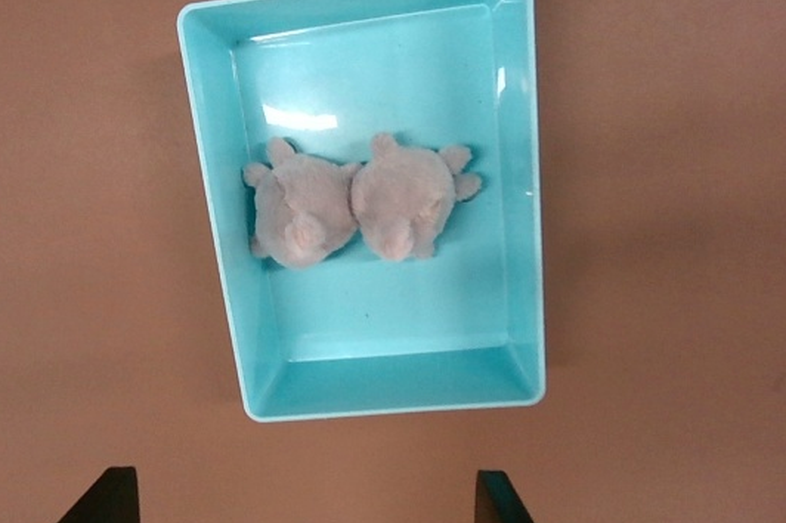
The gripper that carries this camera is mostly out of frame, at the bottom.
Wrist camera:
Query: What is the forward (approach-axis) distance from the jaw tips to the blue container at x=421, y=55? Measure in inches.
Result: In the pointing direction, the distance still to close between the jaws and the blue container at x=421, y=55 is 13.2 inches.
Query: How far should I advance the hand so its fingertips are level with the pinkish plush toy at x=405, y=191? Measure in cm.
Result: The gripper's remaining advance to be level with the pinkish plush toy at x=405, y=191 is 28.6 centimeters.
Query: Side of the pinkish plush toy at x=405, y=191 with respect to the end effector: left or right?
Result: From the hand's current position, the pinkish plush toy at x=405, y=191 is to the right.
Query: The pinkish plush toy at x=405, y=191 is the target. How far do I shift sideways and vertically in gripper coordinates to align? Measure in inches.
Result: To center the pinkish plush toy at x=405, y=191 on the tool axis, the gripper moves 2.3 inches to the right and 4.4 inches up.
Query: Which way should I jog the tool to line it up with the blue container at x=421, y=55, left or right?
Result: Compared with the jaws, the blue container at x=421, y=55 is off to the right.
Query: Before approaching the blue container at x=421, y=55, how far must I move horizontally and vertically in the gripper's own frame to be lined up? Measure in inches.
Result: The sideways and vertical offset from the gripper's axis to the blue container at x=421, y=55 is 3.0 inches to the right and 9.0 inches up.
